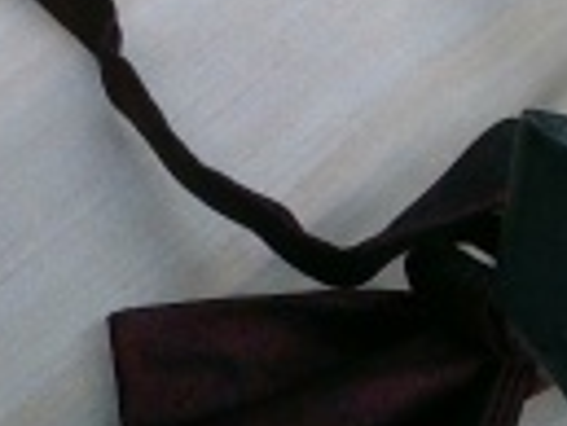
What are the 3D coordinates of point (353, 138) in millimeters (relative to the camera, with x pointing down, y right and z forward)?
(-13, 11, 165)

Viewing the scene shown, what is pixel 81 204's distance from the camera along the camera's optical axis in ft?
0.509

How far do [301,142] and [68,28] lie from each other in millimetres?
46

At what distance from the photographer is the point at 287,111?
0.165 m

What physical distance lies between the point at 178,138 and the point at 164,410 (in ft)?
0.150

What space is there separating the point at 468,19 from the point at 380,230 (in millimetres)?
44

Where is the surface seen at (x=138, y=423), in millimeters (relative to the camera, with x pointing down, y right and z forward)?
(30, -21, 140)

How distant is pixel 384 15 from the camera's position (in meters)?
0.174

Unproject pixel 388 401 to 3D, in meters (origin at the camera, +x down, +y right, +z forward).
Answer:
(0.025, 0.014, 0.138)

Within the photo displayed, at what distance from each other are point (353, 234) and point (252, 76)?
33 millimetres

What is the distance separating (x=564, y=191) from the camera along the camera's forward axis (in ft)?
0.307

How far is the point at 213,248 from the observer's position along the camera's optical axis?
155mm

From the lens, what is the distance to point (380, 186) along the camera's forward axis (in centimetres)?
16.2

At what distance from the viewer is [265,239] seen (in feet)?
0.499

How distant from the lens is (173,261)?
6.05 inches

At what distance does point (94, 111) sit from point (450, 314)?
0.069m

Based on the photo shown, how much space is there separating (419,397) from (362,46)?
2.51 inches

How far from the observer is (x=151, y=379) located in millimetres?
142
